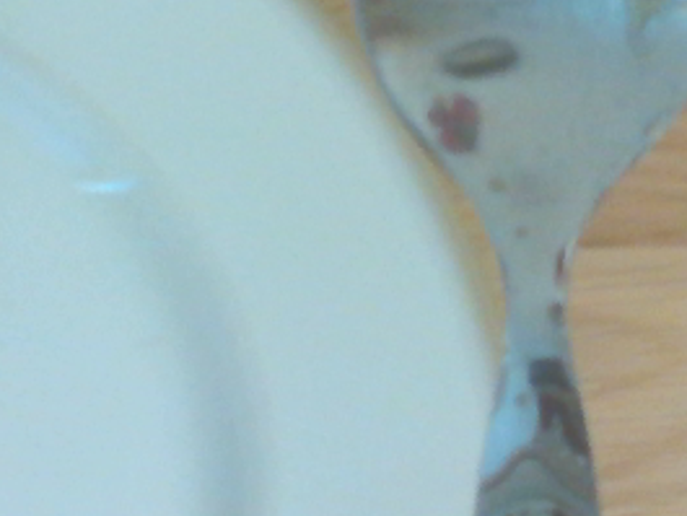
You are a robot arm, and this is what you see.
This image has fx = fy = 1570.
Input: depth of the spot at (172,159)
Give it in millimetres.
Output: About 266 millimetres.
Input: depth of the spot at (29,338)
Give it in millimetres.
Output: About 271 millimetres.
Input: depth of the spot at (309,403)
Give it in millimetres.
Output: About 266 millimetres.
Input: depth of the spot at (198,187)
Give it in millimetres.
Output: About 266 millimetres.
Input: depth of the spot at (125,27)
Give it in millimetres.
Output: About 264 millimetres.
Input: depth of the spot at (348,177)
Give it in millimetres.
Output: About 263 millimetres.
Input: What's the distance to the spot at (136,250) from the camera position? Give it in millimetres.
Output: Close to 269 millimetres.
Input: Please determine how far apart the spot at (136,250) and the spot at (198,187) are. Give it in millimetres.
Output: It comes to 16 millimetres.
